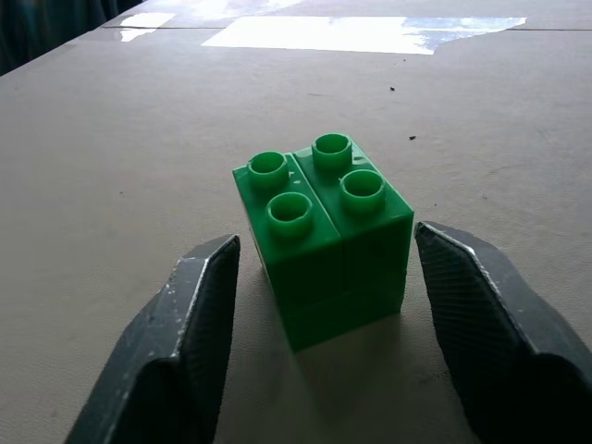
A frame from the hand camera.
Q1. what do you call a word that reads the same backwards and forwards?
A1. it's called a palindrome.

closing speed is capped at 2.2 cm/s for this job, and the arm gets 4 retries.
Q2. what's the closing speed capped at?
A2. 2.2 cm/s

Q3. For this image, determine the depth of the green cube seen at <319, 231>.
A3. approx. 84 mm

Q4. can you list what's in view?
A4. green toy bricks, two gripper fingers, a tabletop, shiny tape-like strips

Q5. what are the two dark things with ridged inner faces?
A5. they're the fingers of the gripper.

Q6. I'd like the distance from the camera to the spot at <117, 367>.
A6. approx. 61 mm

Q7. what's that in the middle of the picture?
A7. it's a small stack of green toy building bricks.

